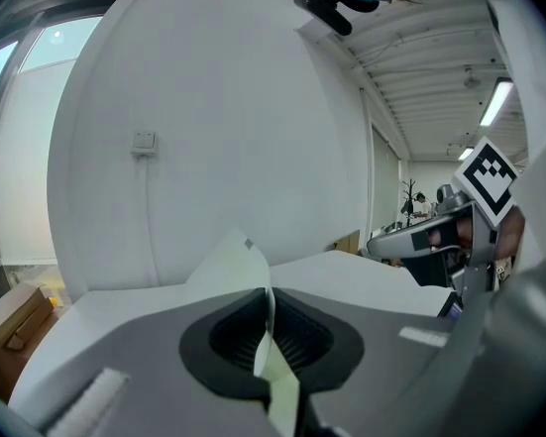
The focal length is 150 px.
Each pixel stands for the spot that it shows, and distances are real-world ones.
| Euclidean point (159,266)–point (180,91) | 670 millimeters |
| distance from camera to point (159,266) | 449 millimeters |
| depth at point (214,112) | 500 millimeters |
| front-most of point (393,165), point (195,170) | point (195,170) |
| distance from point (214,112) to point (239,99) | 144 millimeters |
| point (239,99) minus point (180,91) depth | 145 millimeters |
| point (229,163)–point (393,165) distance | 4409 millimeters |
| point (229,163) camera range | 569 millimeters |
